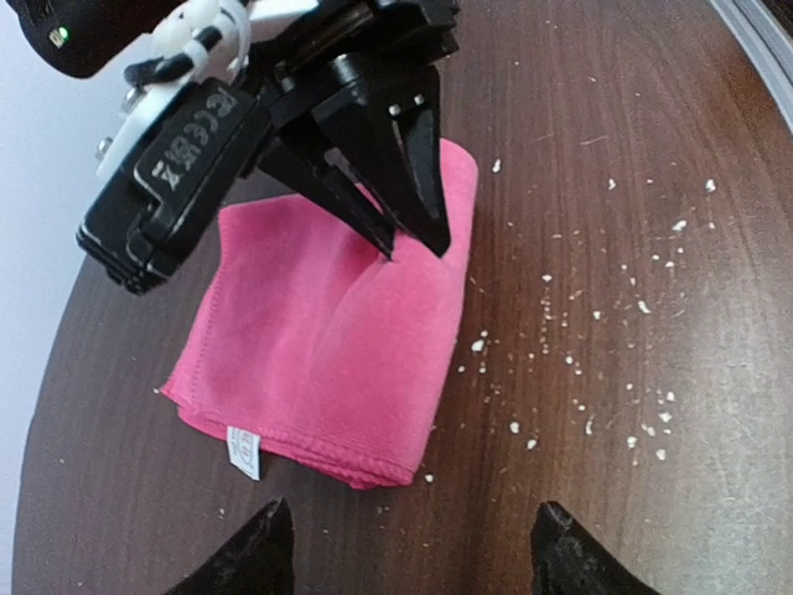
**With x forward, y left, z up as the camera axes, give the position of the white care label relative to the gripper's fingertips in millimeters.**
(107, 87, -17)

